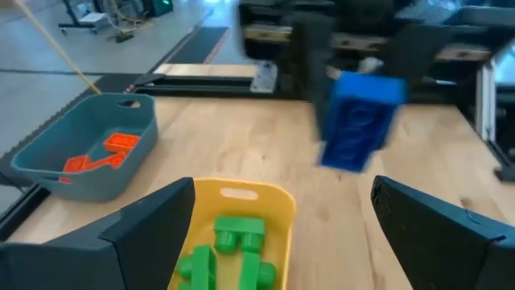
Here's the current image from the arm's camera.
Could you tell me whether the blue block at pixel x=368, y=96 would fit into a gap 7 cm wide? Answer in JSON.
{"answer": true}
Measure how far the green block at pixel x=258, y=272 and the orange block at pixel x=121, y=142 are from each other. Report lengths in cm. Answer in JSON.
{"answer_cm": 34.6}
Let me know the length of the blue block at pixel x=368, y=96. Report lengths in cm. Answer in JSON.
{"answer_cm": 5.9}
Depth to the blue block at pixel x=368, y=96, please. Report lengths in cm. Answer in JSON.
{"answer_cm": 12.6}
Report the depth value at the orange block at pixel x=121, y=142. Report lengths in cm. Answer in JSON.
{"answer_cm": 47.1}
